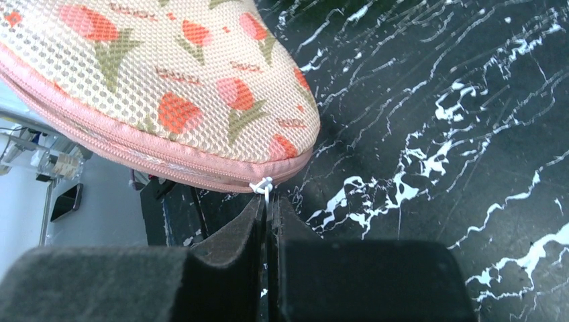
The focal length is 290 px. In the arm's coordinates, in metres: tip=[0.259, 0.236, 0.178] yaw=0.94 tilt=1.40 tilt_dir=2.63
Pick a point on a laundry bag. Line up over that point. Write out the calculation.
Laundry bag: at (164, 80)
Going straight down, the gripper lands at: (268, 197)
Error right in the image ≈ -0.016 m
Error up in the image ≈ 0.044 m
Image right, in the arm's axes = (cos(yaw), sin(yaw)) = (cos(0.94), sin(0.94)) = (0.590, 0.808)
Image up, in the arm's axes = (-sin(yaw), cos(yaw)) = (-0.808, 0.590)
Move = error right * image right + error up * image up = -0.016 * (0.590, 0.808) + 0.044 * (-0.808, 0.590) = (-0.045, 0.013) m
Goal = tip + move = (0.259, 0.236) + (-0.045, 0.013) = (0.214, 0.249) m
Length of the move = sqrt((-0.045)^2 + 0.013^2) = 0.047 m
Already lined up (within 0.02 m)? 0.047 >= 0.02, so no
